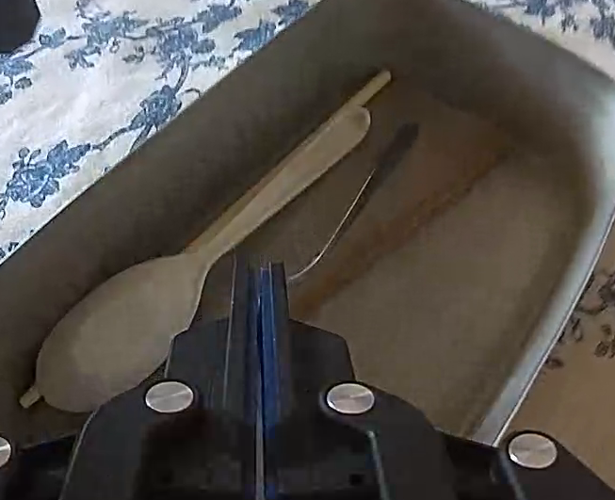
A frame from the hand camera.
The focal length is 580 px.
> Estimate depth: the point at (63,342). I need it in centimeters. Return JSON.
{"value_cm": 16.5}
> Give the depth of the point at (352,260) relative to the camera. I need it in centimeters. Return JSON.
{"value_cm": 20.3}
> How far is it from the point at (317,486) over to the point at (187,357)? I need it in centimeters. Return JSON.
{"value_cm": 3.5}
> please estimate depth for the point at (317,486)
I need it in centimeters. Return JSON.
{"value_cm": 7.5}
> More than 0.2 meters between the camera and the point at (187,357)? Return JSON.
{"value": false}
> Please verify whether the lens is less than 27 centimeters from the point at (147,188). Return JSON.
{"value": true}
